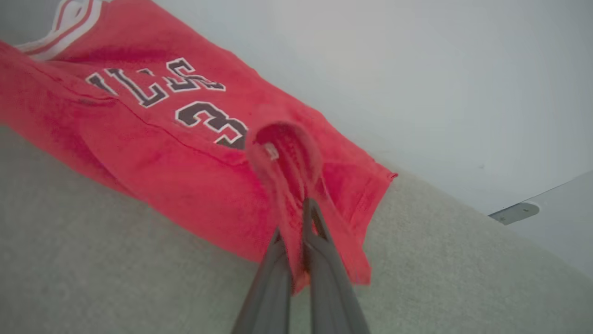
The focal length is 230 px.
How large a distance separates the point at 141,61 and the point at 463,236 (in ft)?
1.384

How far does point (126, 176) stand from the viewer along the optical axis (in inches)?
6.81

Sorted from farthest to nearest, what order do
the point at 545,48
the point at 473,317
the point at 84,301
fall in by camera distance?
the point at 545,48
the point at 473,317
the point at 84,301

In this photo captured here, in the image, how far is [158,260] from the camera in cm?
16.3

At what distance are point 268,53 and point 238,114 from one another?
0.200 meters

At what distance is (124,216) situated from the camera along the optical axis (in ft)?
0.569

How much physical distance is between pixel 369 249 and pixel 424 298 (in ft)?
0.195

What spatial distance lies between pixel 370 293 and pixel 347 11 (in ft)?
1.102

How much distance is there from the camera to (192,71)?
0.890ft

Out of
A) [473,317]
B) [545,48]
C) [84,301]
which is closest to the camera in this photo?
[84,301]

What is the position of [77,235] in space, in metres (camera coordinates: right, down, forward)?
(-0.163, 0.050, 0.160)

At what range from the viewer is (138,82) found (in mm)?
239

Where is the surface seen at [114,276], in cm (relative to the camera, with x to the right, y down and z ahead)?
(-12.7, 7.6, 15.2)

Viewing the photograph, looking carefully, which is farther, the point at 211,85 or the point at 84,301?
the point at 211,85

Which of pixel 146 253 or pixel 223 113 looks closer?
pixel 146 253

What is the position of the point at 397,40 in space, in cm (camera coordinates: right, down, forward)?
(13.9, -17.6, 30.9)

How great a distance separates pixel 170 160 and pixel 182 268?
0.087m

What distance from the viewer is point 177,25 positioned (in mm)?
277

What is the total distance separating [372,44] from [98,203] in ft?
1.211

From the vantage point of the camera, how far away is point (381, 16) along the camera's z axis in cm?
29.4

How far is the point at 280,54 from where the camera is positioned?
0.378 m

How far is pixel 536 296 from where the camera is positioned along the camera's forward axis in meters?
0.227

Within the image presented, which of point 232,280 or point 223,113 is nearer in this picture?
point 232,280
